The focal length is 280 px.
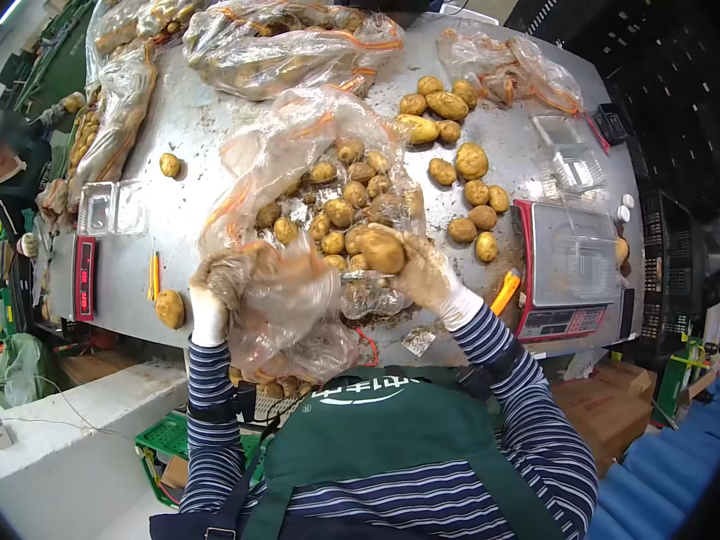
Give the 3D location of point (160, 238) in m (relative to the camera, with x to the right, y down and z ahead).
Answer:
(-0.560, -0.087, 0.630)

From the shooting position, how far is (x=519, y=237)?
597 mm

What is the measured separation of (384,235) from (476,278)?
34.0 cm

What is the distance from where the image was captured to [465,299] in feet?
1.127

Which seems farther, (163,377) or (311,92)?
(163,377)

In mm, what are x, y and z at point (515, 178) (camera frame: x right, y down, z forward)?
(406, -235, 608)

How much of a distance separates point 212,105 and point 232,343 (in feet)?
2.309

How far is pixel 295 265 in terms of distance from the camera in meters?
0.435

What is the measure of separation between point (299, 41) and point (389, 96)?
27.5 cm

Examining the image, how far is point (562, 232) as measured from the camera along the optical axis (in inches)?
19.34

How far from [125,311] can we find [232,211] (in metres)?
0.525

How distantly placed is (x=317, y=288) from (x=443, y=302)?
0.198 meters

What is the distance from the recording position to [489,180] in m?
0.604

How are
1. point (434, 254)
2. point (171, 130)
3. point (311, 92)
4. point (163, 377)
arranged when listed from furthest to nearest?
point (163, 377), point (171, 130), point (311, 92), point (434, 254)

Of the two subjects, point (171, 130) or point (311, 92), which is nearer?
point (311, 92)

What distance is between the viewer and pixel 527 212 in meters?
0.518

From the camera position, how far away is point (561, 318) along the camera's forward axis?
1.757 ft

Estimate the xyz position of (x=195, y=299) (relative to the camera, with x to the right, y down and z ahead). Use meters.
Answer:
(-0.218, 0.040, 0.321)

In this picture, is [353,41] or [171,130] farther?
[171,130]

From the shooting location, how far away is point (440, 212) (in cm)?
60.8

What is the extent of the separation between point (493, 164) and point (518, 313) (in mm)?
372

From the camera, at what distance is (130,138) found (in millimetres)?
587

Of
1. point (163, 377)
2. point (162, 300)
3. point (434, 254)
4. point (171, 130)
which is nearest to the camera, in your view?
point (434, 254)
